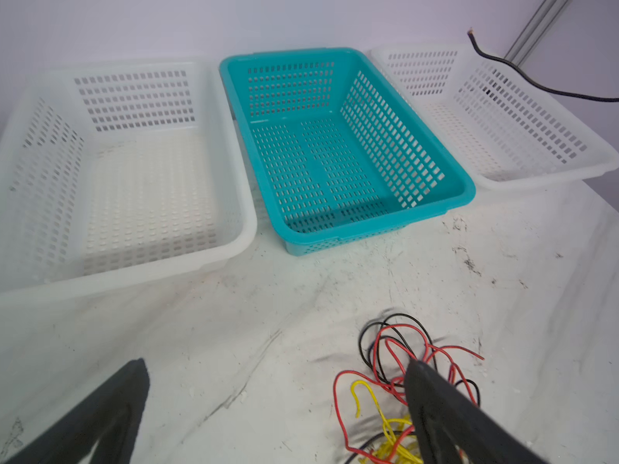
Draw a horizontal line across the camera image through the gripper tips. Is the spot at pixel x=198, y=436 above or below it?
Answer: In the camera image, the spot at pixel x=198, y=436 is below the gripper tips.
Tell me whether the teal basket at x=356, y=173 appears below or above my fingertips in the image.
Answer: The teal basket at x=356, y=173 appears above the fingertips in the image.
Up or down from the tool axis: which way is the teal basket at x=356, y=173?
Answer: It's down.
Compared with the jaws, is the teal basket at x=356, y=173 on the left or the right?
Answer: Right, no doubt.
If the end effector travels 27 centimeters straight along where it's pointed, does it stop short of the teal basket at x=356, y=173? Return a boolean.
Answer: true
